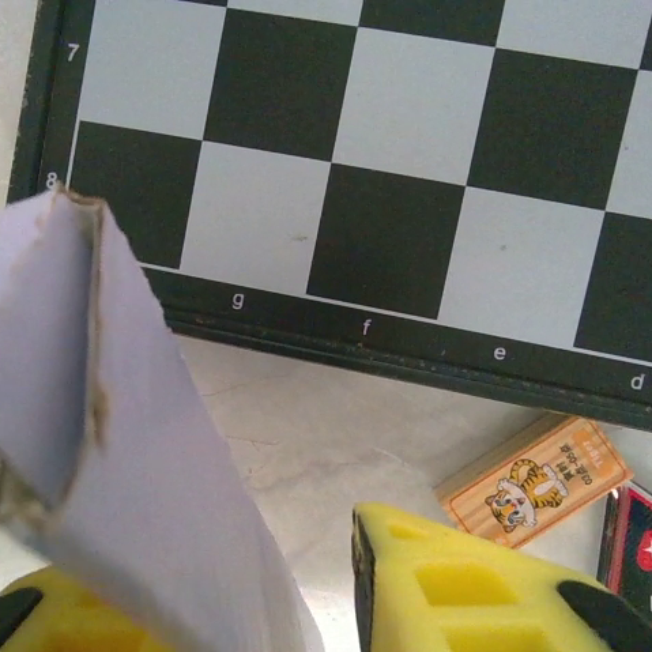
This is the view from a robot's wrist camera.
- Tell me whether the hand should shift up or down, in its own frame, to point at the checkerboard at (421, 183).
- up
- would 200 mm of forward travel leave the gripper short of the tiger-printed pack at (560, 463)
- no
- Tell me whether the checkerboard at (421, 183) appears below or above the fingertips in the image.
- above
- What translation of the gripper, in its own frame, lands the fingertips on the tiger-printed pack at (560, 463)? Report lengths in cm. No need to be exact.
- 9 cm to the right, 5 cm down, 8 cm forward
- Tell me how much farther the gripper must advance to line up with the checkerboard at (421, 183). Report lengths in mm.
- approx. 91 mm
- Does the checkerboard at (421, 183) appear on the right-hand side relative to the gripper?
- yes
